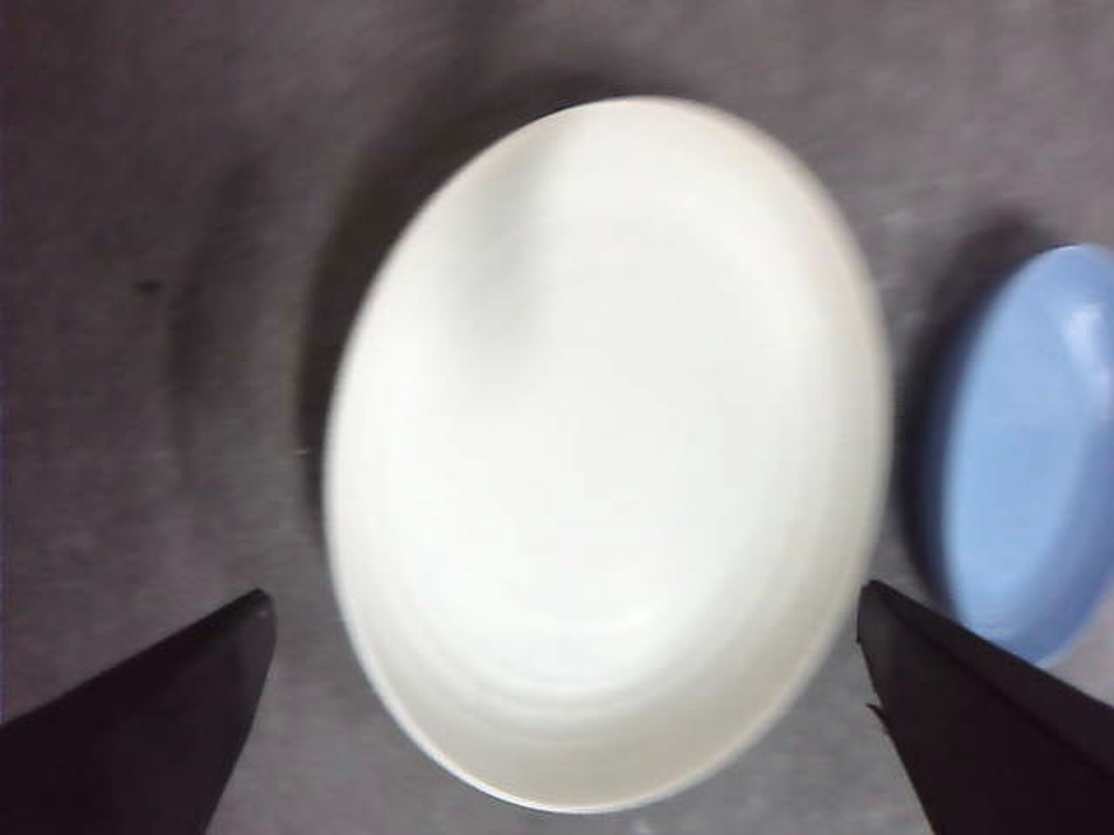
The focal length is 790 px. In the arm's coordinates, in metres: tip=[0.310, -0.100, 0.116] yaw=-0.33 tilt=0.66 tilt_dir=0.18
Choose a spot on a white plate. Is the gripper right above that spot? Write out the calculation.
White plate: at (599, 453)
Where the gripper would land: (373, 523)
Gap right in the image ~ 0.075 m
Gap up in the image ~ 0.012 m
Image right, in the arm's axes = (cos(yaw), sin(yaw)) = (cos(-0.33), sin(-0.33)) = (0.946, -0.324)
Image up, in the arm's axes = (-sin(yaw), cos(yaw)) = (0.324, 0.946)
Move = gap right * image right + gap up * image up = 0.075 * (0.946, -0.324) + 0.012 * (0.324, 0.946) = (0.075, -0.013) m
Target = tip + move = (0.310, -0.100) + (0.075, -0.013) = (0.385, -0.113) m
Distance to move = sqrt(0.075**2 + (-0.013)**2) = 0.076 m
Lined up (within 0.02 m)? 0.076 >= 0.02, so no
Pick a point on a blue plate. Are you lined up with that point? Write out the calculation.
Blue plate: at (1029, 453)
Where the gripper would land: (373, 523)
Gap right in the image ~ 0.326 m
Gap up in the image ~ -0.004 m
Image right, in the arm's axes = (cos(yaw), sin(yaw)) = (cos(-0.33), sin(-0.33)) = (0.946, -0.324)
Image up, in the arm's axes = (-sin(yaw), cos(yaw)) = (0.324, 0.946)
Move = gap right * image right + gap up * image up = 0.326 * (0.946, -0.324) + (-0.004) * (0.324, 0.946) = (0.307, -0.109) m
Target = tip + move = (0.310, -0.100) + (0.307, -0.109) = (0.617, -0.209) m
Distance to move = sqrt(0.307**2 + (-0.109)**2) = 0.326 m
Lined up (within 0.02 m)? 0.326 >= 0.02, so no
